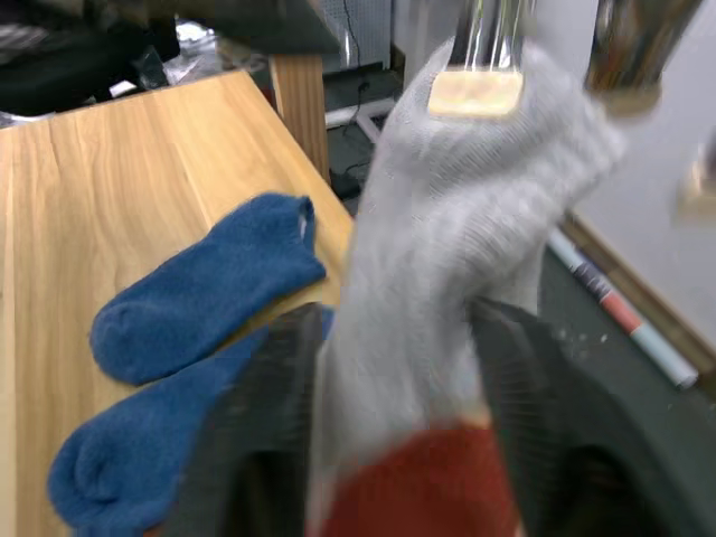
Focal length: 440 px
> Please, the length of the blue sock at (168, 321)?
Roughly 167 millimeters at its longest.
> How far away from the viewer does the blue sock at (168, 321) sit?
About 268 millimeters from the camera.
